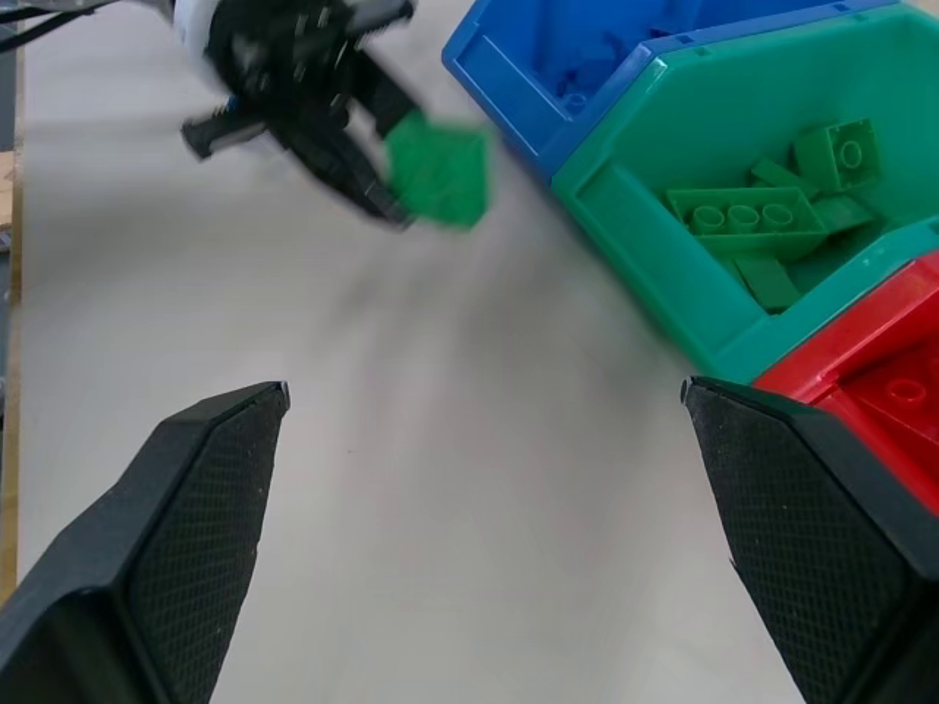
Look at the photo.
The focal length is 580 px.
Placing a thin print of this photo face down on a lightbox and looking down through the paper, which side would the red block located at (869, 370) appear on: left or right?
left
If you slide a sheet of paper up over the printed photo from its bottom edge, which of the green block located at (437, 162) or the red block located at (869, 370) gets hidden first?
the red block
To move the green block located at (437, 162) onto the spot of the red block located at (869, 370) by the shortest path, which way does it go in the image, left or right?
right
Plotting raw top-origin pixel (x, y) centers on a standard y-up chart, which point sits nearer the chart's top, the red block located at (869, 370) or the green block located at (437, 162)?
the red block
